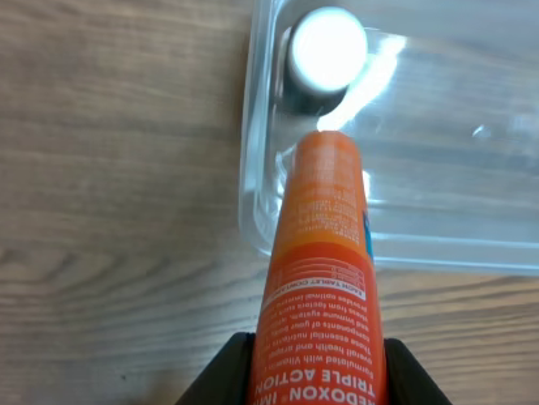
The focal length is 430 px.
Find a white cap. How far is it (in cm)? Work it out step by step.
Pixel: (329, 42)
Endpoints: (307, 90), (346, 12)
Size in the image = sqrt((346 - 307)**2 + (90 - 12)**2) = 87 px
Actual size ~ 3.3 cm
Distance = focal length * actual size / size in the image = 430 * 3.3 / 87 = 16.3 cm
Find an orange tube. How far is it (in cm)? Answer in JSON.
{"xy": [317, 395], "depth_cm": 6.5}
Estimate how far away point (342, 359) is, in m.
0.071
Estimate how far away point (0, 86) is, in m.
0.253
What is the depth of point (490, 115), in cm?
29.4
